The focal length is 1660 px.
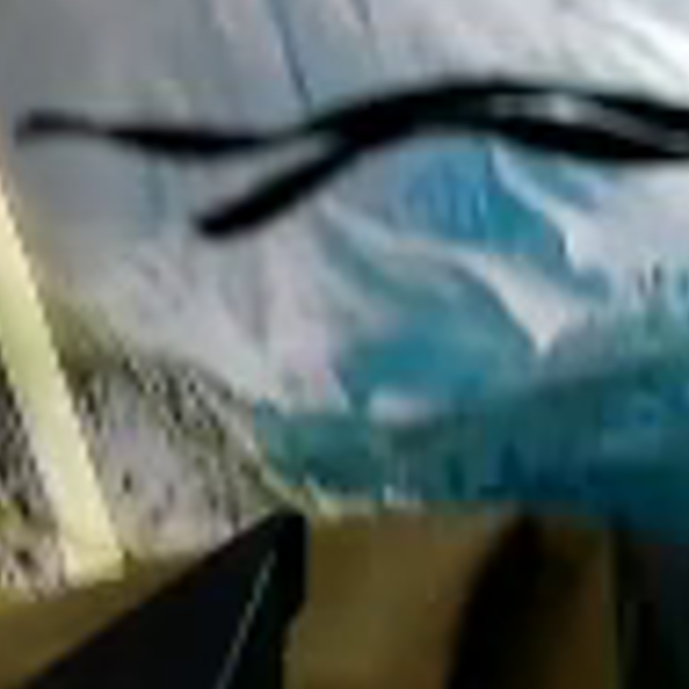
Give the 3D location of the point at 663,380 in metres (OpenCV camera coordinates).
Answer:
(0.062, 0.007, 0.324)

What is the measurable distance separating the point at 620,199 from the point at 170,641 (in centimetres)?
21.2

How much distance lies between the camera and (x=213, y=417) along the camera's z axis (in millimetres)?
398

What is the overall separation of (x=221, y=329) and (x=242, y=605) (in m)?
0.256

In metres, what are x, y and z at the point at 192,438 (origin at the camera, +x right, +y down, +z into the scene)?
(-0.037, 0.023, 0.404)

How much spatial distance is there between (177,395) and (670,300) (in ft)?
0.442

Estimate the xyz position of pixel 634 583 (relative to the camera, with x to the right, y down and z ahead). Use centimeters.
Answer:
(2.6, 2.2, 15.0)

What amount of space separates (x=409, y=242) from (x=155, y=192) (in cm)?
7.7

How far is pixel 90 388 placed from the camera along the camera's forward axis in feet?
1.394

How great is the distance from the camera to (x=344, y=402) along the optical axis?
37.3cm

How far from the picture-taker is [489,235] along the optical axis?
346 millimetres

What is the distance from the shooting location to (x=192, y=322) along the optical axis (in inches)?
15.76

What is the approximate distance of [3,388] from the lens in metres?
0.445

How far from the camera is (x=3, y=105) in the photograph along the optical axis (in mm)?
438

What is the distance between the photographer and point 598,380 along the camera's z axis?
13.13 inches

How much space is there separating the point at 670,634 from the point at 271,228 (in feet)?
0.837

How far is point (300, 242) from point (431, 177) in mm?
38

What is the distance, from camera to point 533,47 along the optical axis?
0.337 metres
